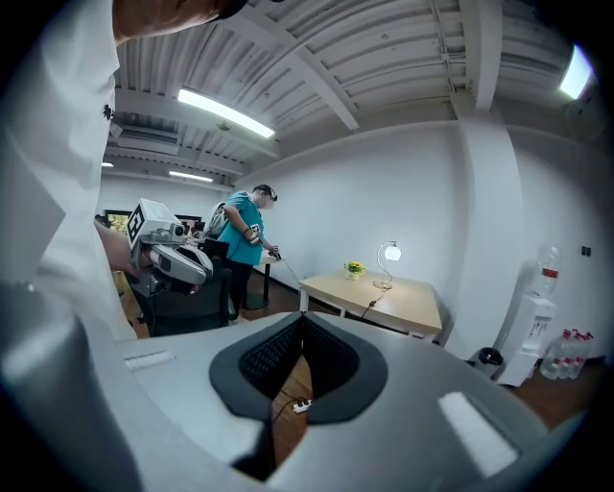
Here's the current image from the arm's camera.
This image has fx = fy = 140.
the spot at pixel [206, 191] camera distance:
14.4 ft.
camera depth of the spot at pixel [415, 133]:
4.1 ft.
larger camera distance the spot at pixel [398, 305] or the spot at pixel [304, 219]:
The spot at pixel [304, 219].
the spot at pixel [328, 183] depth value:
6.8 ft.
